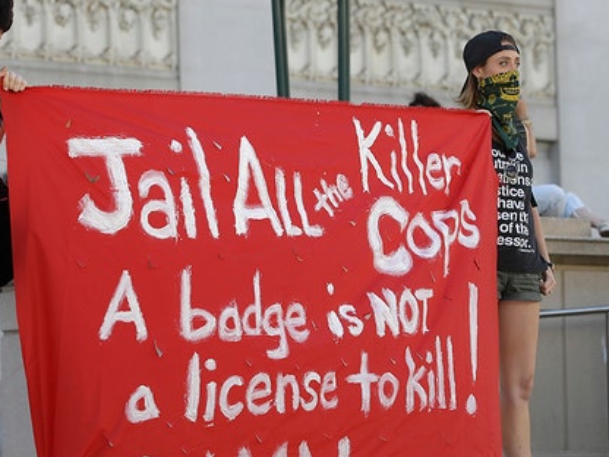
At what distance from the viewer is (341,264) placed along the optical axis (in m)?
13.1

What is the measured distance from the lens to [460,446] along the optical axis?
13584 mm

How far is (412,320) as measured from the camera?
44.0 feet

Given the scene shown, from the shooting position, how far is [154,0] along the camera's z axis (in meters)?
28.9

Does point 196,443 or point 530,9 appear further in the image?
point 530,9

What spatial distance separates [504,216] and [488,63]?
0.58 m

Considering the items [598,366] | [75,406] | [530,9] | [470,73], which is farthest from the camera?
[530,9]

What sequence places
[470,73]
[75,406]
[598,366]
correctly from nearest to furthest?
[75,406] → [470,73] → [598,366]

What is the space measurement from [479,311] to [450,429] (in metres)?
0.47

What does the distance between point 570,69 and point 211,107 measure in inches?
819

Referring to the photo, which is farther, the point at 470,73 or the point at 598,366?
the point at 598,366

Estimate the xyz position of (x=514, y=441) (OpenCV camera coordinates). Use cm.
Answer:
(80, 81, 1425)

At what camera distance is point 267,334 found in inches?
502

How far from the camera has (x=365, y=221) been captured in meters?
13.3

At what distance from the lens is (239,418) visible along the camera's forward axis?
1256cm

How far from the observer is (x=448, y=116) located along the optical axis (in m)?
14.0

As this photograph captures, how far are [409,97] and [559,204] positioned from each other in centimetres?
897

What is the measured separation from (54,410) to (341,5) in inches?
379

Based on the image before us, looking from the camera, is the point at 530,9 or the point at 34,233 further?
the point at 530,9

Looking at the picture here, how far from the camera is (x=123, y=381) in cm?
1215

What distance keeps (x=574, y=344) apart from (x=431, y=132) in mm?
5235

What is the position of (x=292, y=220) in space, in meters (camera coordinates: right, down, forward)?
(-0.04, -0.03, 13.00)

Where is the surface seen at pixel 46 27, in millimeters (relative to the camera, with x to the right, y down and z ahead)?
(-1903, -1482, 27670)
